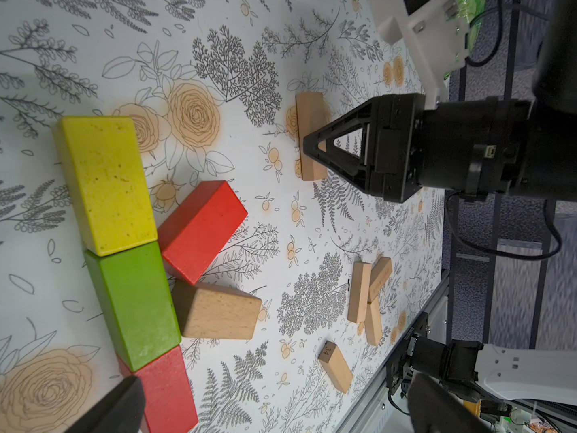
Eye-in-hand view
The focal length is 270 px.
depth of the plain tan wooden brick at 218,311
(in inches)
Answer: around 7.1 inches
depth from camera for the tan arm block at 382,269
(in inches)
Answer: around 15.9 inches
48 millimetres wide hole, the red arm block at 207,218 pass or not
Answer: yes
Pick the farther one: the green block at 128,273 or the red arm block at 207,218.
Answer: the red arm block
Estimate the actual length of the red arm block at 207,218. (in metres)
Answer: around 0.059 metres
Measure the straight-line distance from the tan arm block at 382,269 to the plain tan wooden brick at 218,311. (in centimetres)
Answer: around 29.9 centimetres
